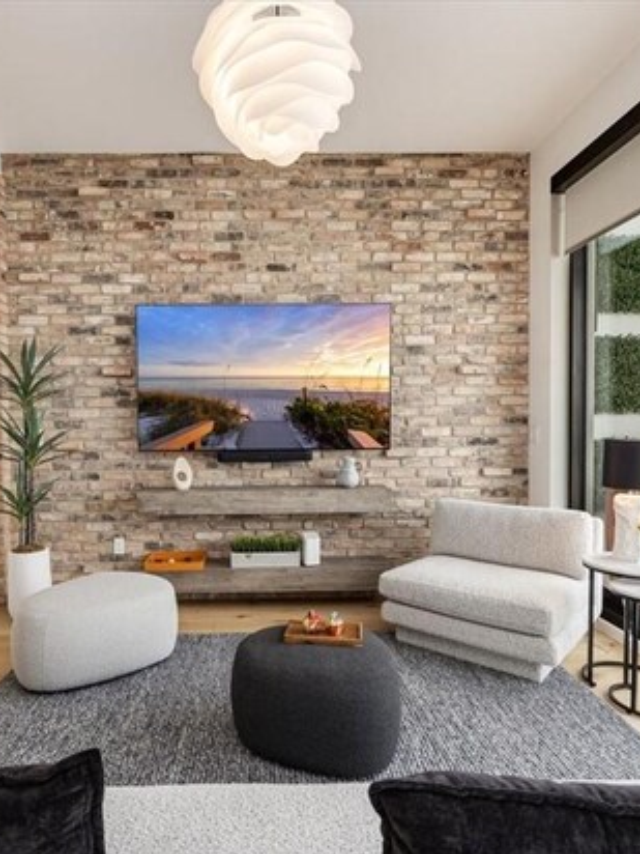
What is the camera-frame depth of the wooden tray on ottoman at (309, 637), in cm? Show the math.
Edge pixels: (283, 633), (363, 634)
Physical size across the line of sight ≈ 32.8 cm
Size in the image = √((363 - 283)² + (634 - 633)²) = 80 px
Focal length ≈ 580 px
Distance = focal length × physical size / size in the image = 580 × 32.8 / 80 = 237.8 cm
